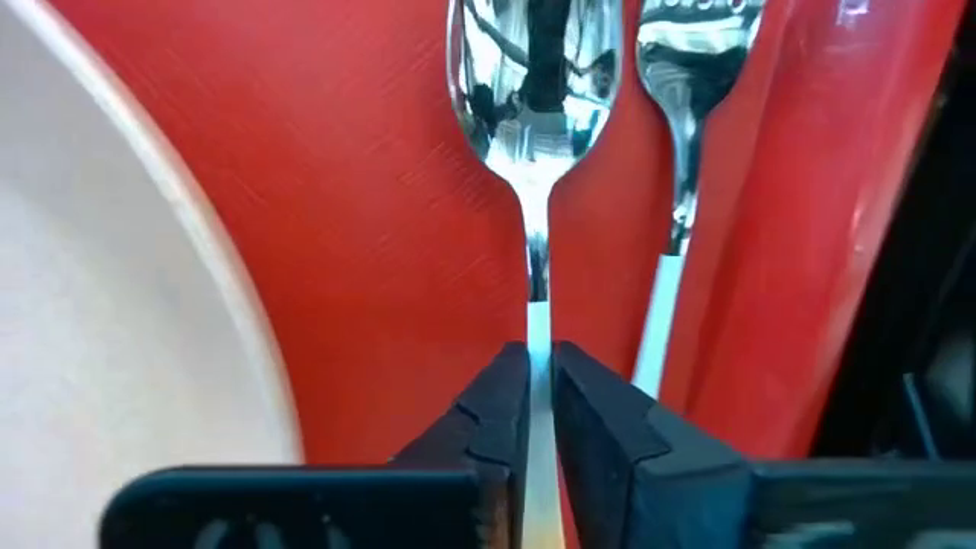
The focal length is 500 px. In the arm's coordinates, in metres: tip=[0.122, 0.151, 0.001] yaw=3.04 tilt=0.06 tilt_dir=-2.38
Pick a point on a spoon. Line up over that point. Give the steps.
Spoon: pixel (531, 92)
Spot straight below the gripper: (537, 332)
Error right in the image ≈ -0.005 m
Error up in the image ≈ 0.056 m
Image right, in the arm's axes = (cos(yaw), sin(yaw)) = (cos(3.04), sin(3.04)) = (-0.995, 0.101)
Image up, in the arm's axes = (-sin(yaw), cos(yaw)) = (-0.101, -0.995)
Move = error right × image right + error up × image up = -0.005 × (-0.995, 0.101) + 0.056 × (-0.101, -0.995) = (-0.001, -0.056) m
Goal = tip + move = (0.122, 0.151) + (-0.001, -0.056) = (0.121, 0.095) m
Distance to move = √((-0.001)² + (-0.056)²) = 0.056 m
Lined up already (within 0.02 m)? 0.056 ≥ 0.02, so no
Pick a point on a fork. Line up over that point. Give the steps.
Fork: pixel (691, 77)
Spot straight below the gripper: (537, 332)
Error right in the image ≈ 0.028 m
Error up in the image ≈ 0.059 m
Image right, in the arm's axes = (cos(yaw), sin(yaw)) = (cos(3.04), sin(3.04)) = (-0.995, 0.101)
Image up, in the arm's axes = (-sin(yaw), cos(yaw)) = (-0.101, -0.995)
Move = error right × image right + error up × image up = 0.028 × (-0.995, 0.101) + 0.059 × (-0.101, -0.995) = (-0.034, -0.056) m
Goal = tip + move = (0.122, 0.151) + (-0.034, -0.056) = (0.088, 0.095) m
Distance to move = √((-0.034)² + (-0.056)²) = 0.066 m
Lined up already (within 0.02 m)? 0.066 ≥ 0.02, so no
